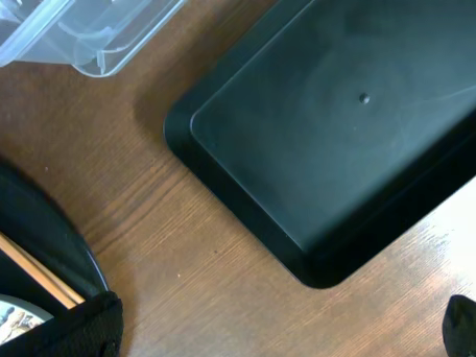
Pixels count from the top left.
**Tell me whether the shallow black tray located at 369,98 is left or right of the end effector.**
Right.

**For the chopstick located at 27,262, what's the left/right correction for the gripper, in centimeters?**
Left by 22 centimeters.

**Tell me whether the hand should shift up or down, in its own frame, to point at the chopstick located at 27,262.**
Down.

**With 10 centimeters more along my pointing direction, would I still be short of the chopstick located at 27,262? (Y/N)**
Y.

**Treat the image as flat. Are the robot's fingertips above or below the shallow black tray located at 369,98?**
Below.

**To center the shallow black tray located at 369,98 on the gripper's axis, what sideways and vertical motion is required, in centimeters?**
Right by 7 centimeters and up by 2 centimeters.

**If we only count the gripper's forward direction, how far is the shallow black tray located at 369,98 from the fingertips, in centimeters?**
Roughly 21 centimeters.

